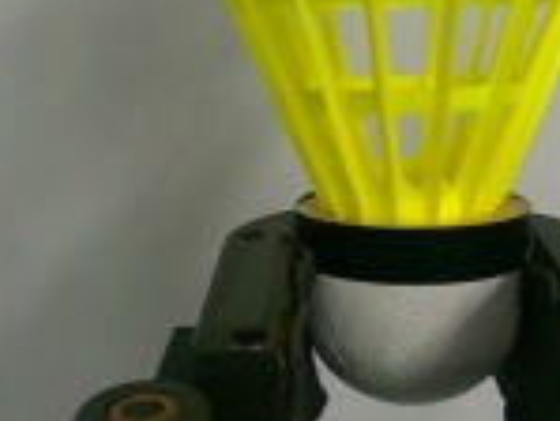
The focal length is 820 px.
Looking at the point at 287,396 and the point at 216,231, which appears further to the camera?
the point at 216,231

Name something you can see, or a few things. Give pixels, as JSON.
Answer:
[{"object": "yellow shuttlecock", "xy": [419, 13]}]

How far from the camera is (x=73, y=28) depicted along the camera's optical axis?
6.53 inches

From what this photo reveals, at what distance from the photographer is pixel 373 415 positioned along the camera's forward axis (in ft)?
0.546

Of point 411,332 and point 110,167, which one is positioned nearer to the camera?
point 411,332

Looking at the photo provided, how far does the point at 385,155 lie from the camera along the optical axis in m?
0.082

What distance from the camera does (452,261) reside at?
3.34 inches

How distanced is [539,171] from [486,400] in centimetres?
5.0

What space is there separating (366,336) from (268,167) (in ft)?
0.268

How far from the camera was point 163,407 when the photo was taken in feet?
0.235

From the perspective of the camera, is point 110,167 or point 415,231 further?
point 110,167

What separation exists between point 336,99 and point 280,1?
1.1 centimetres

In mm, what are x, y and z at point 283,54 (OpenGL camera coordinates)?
(1, 15, -82)

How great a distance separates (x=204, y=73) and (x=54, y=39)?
1.18 inches

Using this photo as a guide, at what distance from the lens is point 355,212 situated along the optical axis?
89mm

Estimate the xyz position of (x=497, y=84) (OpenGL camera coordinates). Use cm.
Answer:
(2.1, 1.2, -7.8)

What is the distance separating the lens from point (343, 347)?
91 millimetres

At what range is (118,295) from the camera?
16.4cm
